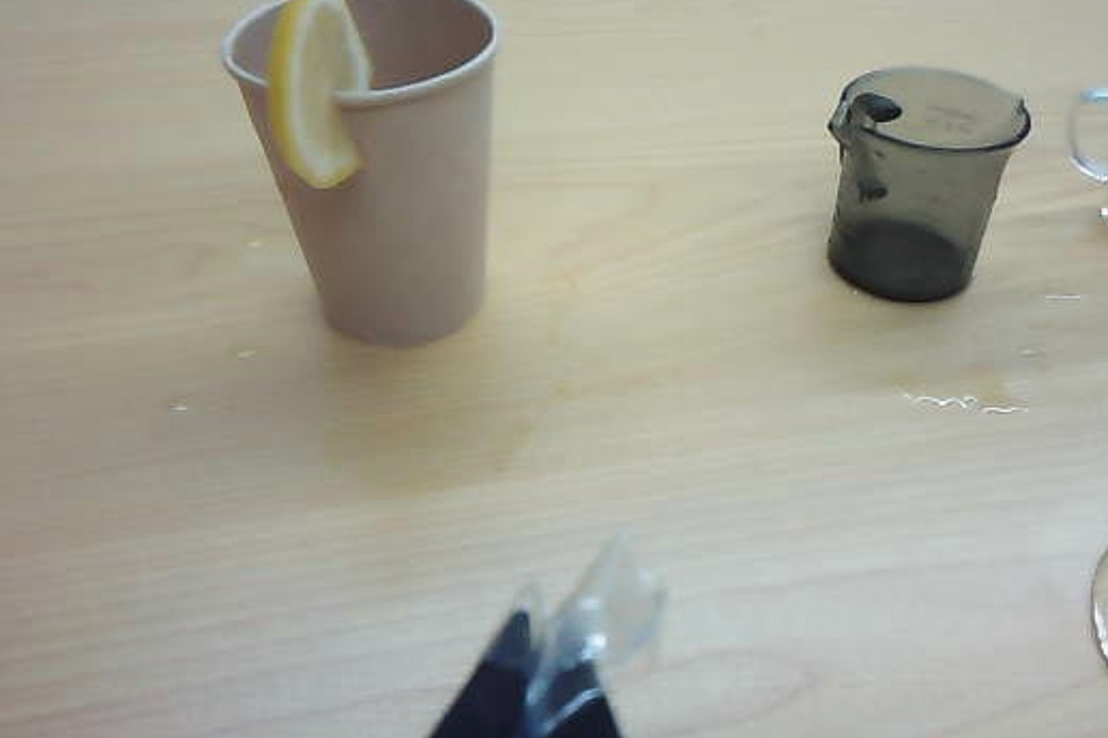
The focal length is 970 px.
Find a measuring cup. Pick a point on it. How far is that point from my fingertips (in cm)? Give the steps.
Where the fingertips would meet: at (539, 652), depth ~ 9.5 cm
Measuring cup: at (928, 183), depth ~ 30.1 cm
Forward = object depth - fingertip depth = 30.1 - 9.5 = 20.6 cm
Right of the fingertips ~ 10.0 cm
Down from the fingertips ~ -6.2 cm
Distance = sqrt(forward**2 + right**2 + down**2) = sqrt(20.6**2 + 10.0**2 + (-6.2)**2) = 23.7 cm
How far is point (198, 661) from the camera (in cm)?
22.2
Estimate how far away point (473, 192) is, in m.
0.289
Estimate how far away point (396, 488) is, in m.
0.263
